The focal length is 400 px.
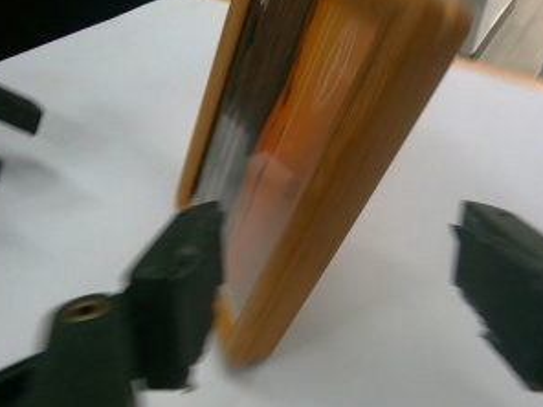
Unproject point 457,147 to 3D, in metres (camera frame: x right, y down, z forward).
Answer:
(0.145, -0.043, 0.298)

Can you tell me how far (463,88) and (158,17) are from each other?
1.189ft

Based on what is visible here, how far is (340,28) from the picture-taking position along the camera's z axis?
144 millimetres

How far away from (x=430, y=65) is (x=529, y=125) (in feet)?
0.834

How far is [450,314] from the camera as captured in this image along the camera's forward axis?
205 mm

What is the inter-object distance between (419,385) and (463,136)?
20.5cm

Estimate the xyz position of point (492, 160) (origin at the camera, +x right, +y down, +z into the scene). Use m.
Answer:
(0.166, -0.032, 0.285)

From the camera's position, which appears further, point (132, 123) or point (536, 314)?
point (132, 123)

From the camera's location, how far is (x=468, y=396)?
17.7 centimetres

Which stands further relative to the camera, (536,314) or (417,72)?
(417,72)

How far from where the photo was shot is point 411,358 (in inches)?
7.54

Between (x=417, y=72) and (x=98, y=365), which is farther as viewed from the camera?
(x=417, y=72)

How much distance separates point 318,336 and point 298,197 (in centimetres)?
8.9

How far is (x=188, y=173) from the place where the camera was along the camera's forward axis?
25.5 centimetres

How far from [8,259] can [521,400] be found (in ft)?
0.962

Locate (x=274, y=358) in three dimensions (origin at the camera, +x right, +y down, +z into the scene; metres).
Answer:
(0.002, 0.077, 0.199)

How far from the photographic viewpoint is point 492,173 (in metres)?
0.276

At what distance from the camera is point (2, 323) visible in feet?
0.743

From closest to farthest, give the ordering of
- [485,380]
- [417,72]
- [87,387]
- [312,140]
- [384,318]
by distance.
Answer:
[87,387], [417,72], [312,140], [485,380], [384,318]

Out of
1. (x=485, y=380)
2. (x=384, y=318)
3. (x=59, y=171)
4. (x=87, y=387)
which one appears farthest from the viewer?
(x=59, y=171)

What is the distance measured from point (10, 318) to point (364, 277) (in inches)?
7.73

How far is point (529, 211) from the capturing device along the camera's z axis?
0.816 ft

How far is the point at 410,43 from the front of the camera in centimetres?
11.5
